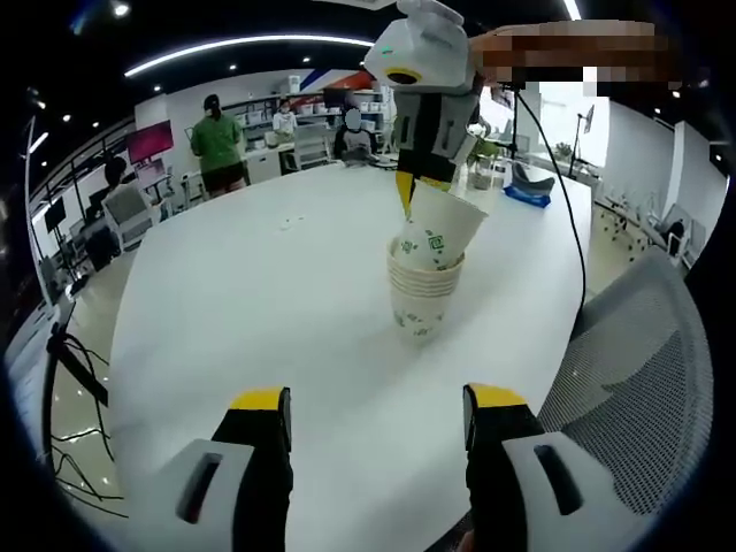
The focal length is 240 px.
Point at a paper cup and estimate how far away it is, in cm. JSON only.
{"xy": [443, 223], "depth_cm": 18.8}
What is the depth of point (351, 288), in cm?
36.2
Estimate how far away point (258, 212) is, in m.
0.661
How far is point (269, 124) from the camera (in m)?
3.808
